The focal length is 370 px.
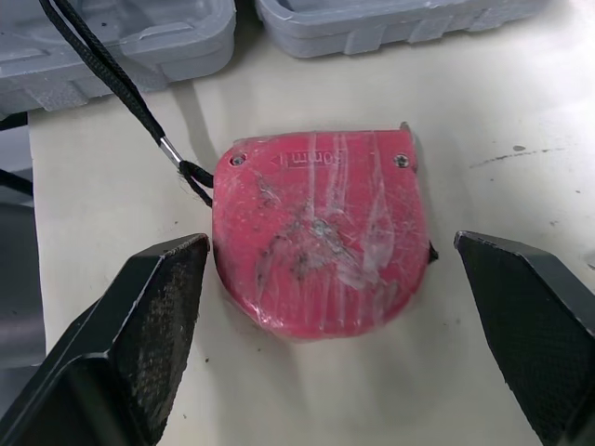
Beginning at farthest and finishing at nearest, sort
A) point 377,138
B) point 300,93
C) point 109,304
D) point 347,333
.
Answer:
1. point 300,93
2. point 377,138
3. point 347,333
4. point 109,304

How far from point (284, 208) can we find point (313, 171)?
1.3 cm

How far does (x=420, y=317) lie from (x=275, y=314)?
42mm

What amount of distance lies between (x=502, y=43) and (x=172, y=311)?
5.93 inches

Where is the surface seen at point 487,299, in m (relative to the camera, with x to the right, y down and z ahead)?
(0.044, 0.017, 0.083)

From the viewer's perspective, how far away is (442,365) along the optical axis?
95 mm

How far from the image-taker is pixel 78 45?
9.8 centimetres

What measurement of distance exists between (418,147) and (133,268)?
3.71 inches

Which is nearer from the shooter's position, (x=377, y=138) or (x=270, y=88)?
(x=377, y=138)

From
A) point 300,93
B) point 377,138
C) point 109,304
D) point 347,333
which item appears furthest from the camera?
point 300,93

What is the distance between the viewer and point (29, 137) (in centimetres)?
11.8

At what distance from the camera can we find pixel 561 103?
12.8 cm

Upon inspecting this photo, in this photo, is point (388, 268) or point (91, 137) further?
point (91, 137)

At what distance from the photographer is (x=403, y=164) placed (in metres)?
0.100

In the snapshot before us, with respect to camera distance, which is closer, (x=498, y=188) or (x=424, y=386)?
(x=424, y=386)

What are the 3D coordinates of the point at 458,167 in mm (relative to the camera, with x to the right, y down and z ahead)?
(53, -19, 119)

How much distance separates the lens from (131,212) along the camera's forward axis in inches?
4.29

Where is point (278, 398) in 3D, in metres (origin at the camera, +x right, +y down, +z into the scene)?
(-0.005, 0.045, 0.093)

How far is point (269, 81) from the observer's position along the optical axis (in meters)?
0.127

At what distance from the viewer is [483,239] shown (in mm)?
84

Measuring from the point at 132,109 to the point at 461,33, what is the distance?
0.123 metres

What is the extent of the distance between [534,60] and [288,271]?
0.127 metres

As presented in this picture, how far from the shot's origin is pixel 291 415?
9.2 cm
